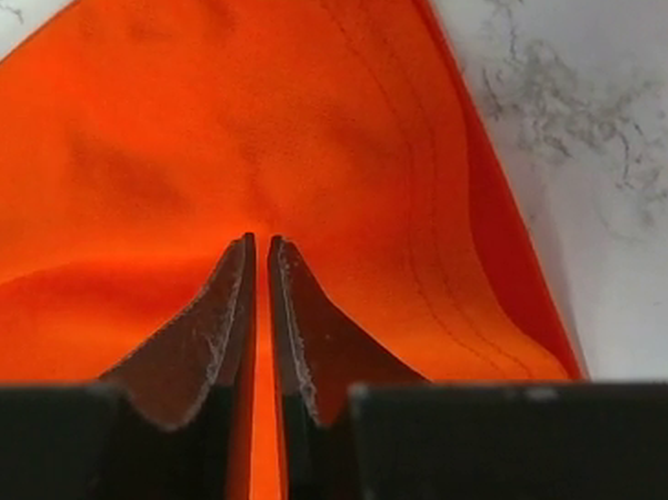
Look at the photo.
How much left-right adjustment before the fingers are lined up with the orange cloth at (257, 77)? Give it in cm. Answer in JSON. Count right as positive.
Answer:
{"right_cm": -0.1}
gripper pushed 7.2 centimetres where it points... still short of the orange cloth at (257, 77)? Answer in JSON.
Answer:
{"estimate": false}
